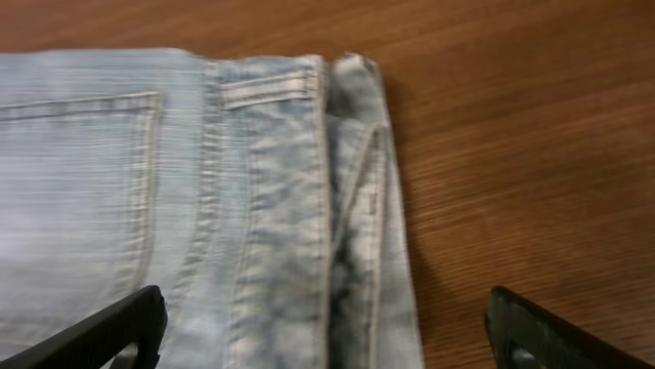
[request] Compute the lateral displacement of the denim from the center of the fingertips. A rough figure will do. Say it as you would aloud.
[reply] Left by eight centimetres.
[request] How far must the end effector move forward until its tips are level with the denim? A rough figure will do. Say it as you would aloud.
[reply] Twelve centimetres.
